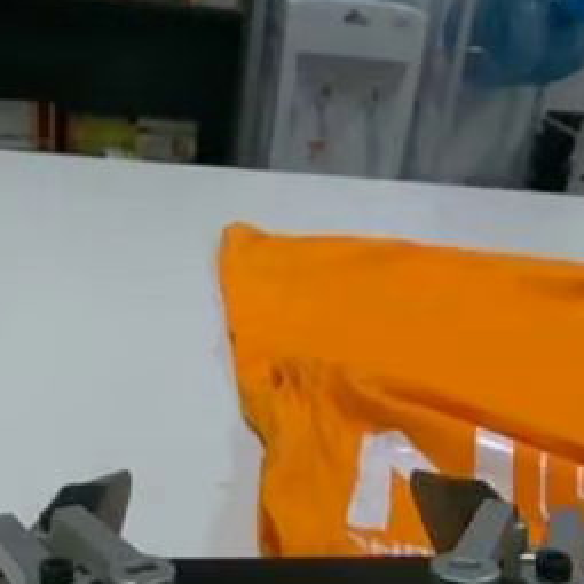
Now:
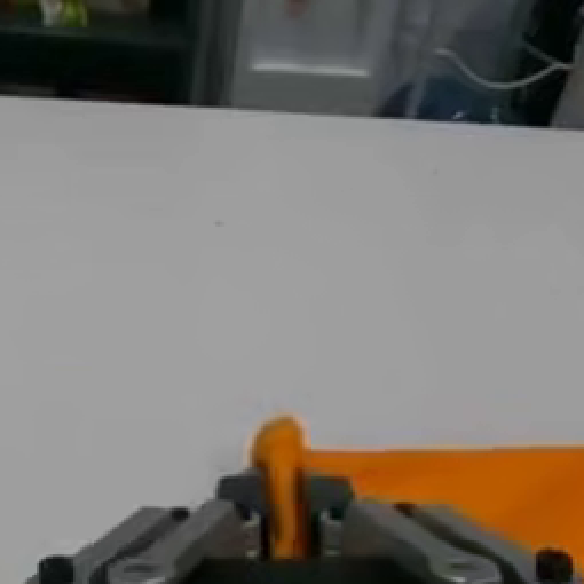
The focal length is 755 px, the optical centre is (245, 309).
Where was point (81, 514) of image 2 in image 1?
[114, 307]
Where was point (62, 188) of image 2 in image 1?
[115, 197]
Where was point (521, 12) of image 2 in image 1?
[519, 161]
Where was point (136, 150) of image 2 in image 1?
[163, 183]
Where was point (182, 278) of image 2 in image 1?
[183, 234]
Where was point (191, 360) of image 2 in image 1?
[183, 263]
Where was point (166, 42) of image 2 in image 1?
hidden
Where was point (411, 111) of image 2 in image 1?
hidden
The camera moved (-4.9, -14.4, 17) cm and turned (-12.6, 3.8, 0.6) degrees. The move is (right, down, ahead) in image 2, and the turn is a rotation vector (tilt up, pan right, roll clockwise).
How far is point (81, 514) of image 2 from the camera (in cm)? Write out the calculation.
In image 1: (114, 307)
Lens distortion: small
Without the rotation = (114, 307) rotated by (12.6, -3.8, -0.6) degrees = (57, 139)
Parallax in y = 139 - 514 = -375 px
Pixels from centre = 139 - 309 = -170 px
Depth = (focal length · move down - pixels from centre · move ahead) / parallax = (755 · (-14.4) - (-170) · 17) / (-375) = (-10872 - (-2890)) / (-375) = -7982 / (-375) = 21.3 cm
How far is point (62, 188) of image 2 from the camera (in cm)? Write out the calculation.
In image 1: (115, 197)
Lens distortion: small
Without the rotation = (115, 197) rotated by (12.6, -3.8, -0.6) degrees = (51, 17)
Parallax in y = 17 - 188 = -171 px
Pixels from centre = 17 - 309 = -292 px
Depth = (focal length · move down - pixels from centre · move ahead) / parallax = (755 · (-14.4) - (-292) · 17) / (-171) = (-10872 - (-4964)) / (-171) = -5908 / (-171) = 34.5 cm
